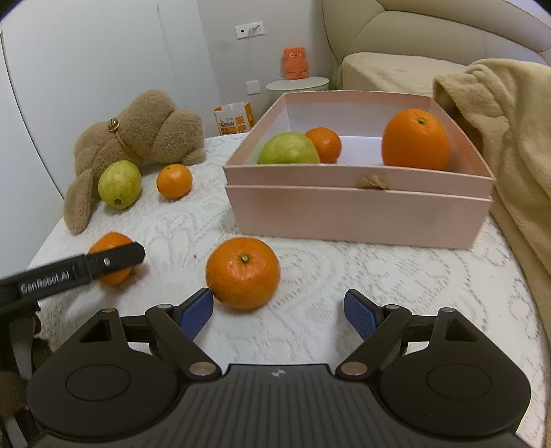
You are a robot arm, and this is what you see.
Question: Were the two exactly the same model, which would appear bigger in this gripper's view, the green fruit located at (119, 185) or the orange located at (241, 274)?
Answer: the orange

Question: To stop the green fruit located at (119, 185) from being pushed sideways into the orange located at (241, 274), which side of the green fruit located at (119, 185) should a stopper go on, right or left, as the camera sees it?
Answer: right

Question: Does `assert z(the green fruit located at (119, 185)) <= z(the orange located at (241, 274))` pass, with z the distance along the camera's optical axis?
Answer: no

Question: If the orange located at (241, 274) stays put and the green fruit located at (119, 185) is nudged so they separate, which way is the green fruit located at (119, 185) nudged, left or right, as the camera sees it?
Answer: left

